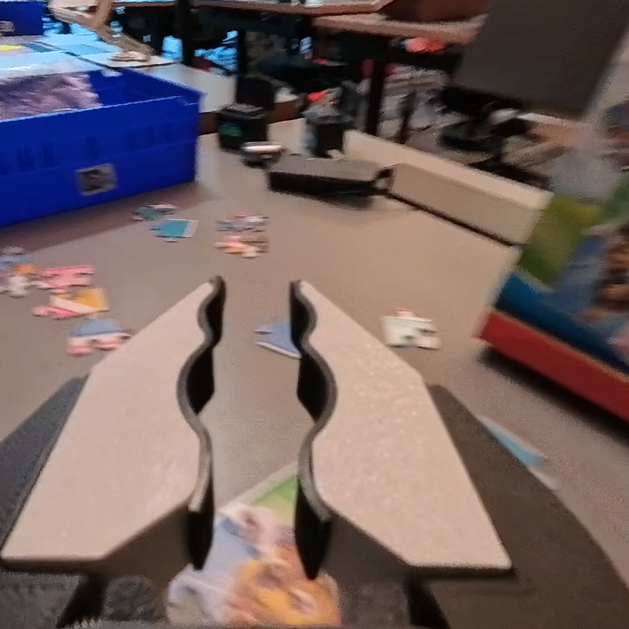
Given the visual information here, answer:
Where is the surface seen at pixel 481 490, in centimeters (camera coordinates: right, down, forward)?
(2.4, 2.6, 7.6)

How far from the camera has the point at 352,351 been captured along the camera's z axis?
10.4 cm

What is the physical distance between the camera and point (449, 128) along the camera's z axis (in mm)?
3343

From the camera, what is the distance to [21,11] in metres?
1.603

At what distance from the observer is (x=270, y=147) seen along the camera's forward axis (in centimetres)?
67.3

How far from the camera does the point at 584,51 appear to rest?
14.74 inches

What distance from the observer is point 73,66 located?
0.628 m

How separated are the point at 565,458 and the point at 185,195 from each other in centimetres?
46.8

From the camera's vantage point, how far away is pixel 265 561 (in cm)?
22.2

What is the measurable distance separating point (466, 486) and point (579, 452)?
0.855ft

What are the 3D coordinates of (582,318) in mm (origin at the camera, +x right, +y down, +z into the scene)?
(157, 3, 316)

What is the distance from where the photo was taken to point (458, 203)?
24.03 inches

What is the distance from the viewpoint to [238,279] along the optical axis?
0.426m

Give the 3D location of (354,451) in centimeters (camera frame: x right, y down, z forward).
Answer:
(0.6, 2.2, 8.0)
